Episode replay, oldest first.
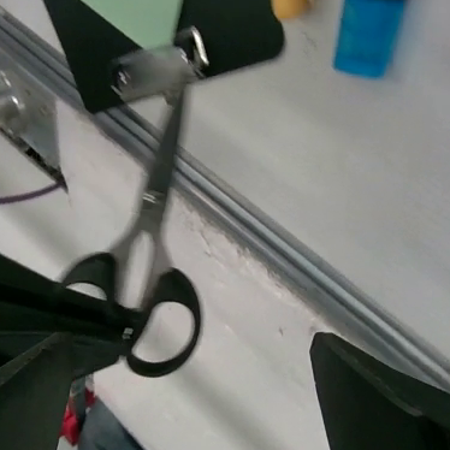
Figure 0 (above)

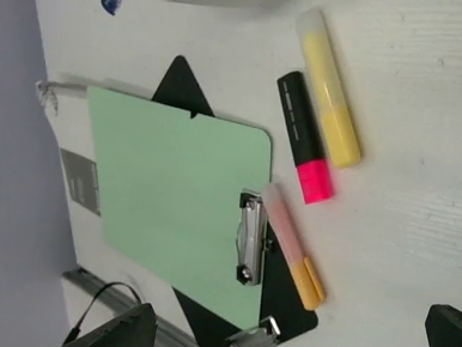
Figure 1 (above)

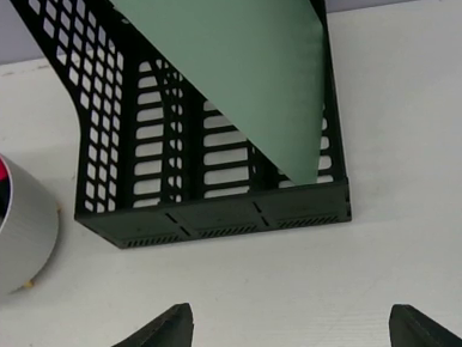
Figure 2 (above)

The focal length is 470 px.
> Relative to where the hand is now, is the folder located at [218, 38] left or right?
left
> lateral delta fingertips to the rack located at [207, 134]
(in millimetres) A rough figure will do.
It's 94 mm left.
